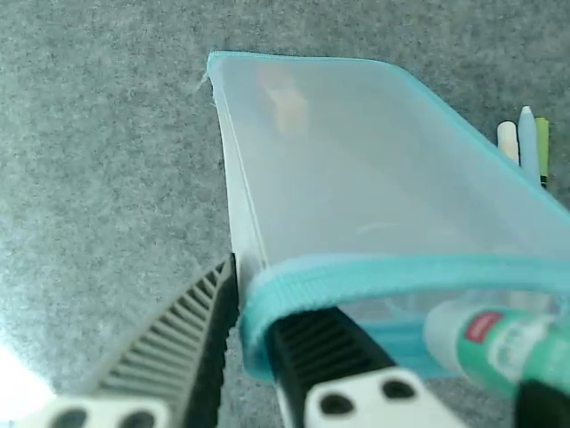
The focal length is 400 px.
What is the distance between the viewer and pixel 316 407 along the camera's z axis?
72 millimetres

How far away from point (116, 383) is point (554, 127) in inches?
11.33

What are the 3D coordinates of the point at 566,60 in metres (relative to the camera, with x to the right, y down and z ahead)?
(0.184, -0.102, 0.262)

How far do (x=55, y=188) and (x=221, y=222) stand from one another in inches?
4.16

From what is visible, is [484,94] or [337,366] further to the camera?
[484,94]

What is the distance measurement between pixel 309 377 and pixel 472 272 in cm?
5.5

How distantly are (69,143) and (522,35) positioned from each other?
0.300 m

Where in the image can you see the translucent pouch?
(356,178)

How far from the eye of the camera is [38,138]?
0.255m

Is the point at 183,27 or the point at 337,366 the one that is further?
the point at 183,27

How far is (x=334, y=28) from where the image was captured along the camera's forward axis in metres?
0.263

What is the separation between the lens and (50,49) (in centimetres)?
26.0

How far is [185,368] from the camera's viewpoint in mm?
85

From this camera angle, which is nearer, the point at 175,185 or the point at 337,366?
the point at 337,366

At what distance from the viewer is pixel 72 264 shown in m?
0.250

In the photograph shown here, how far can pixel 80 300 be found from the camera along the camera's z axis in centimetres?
24.8

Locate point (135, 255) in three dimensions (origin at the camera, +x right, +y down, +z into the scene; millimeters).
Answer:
(-93, 24, 251)

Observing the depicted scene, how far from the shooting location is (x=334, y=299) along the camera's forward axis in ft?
0.335
